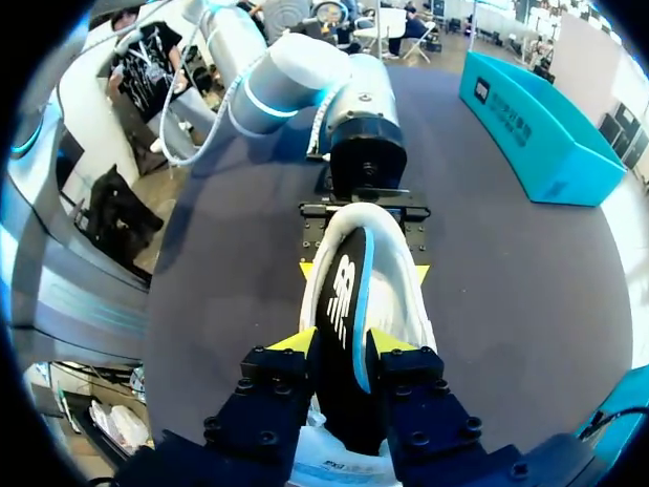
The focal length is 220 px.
(1) Please identify which of the insole at (344, 294) and pixel (439, 119) is nearest the camera.
1: the insole at (344, 294)
2: pixel (439, 119)
Solution: 1
(2) How far back from the lens is pixel (233, 99)?
1: 262 millimeters
2: 574 millimeters
Solution: 1
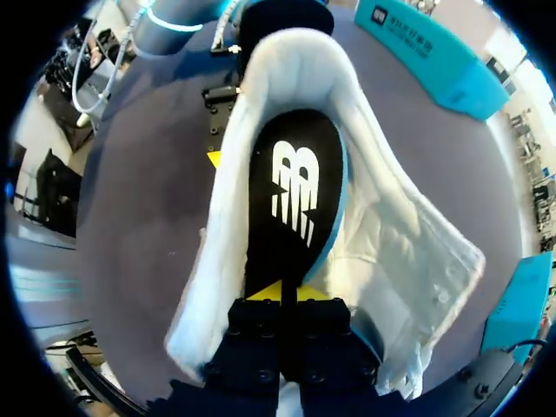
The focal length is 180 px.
(3) Please identify which of pixel (303, 292) and pixel (201, 186) is nearest the camera.
1: pixel (303, 292)
2: pixel (201, 186)
Solution: 1
(4) How far back from the lens is pixel (360, 360)?
1: 23 millimeters
2: 48 millimeters
Solution: 2
